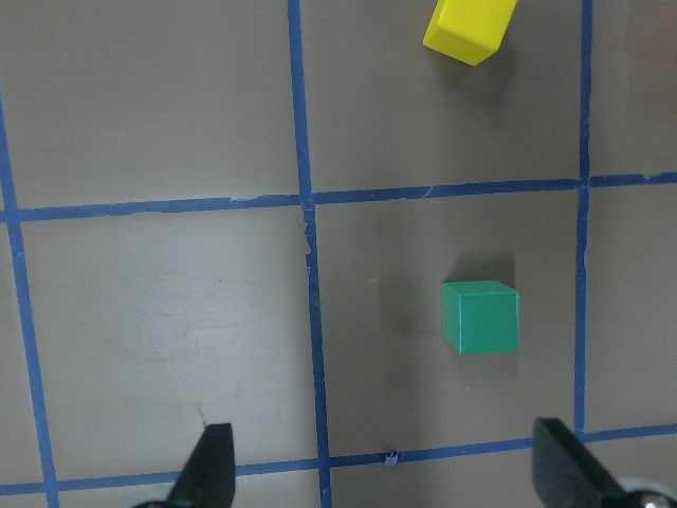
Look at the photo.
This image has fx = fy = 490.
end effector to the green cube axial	22.6 centimetres
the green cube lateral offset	9.5 centimetres to the right
